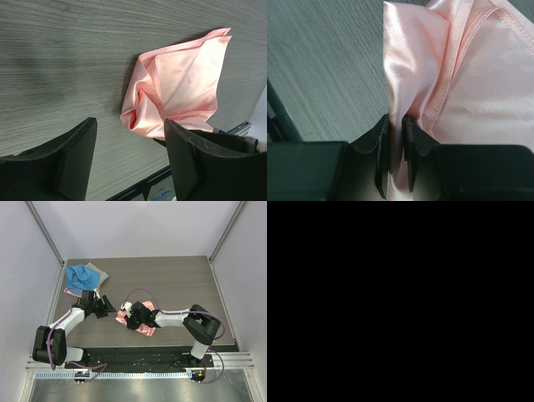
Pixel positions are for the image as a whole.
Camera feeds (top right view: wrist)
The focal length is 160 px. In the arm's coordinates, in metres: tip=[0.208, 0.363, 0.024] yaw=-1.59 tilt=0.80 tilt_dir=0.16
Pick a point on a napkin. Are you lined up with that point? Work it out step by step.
Napkin: at (467, 83)
Where the gripper would land if lowered vertically: (400, 118)
Offset right in the image ≈ 0.060 m
Offset up in the image ≈ 0.033 m
Image right, in the arm's axes = (cos(yaw), sin(yaw)) = (cos(-1.59), sin(-1.59)) = (-0.019, -1.000)
Image up, in the arm's axes = (-sin(yaw), cos(yaw)) = (1.000, -0.019)
Move = offset right × image right + offset up × image up = 0.060 × (-0.019, -1.000) + 0.033 × (1.000, -0.019) = (0.032, -0.061) m
Goal = tip + move = (0.208, 0.363) + (0.032, -0.061) = (0.240, 0.302) m
Distance to move = √(0.032² + (-0.061)²) = 0.069 m
Lined up (within 0.02 m)? 0.069 ≥ 0.02, so no
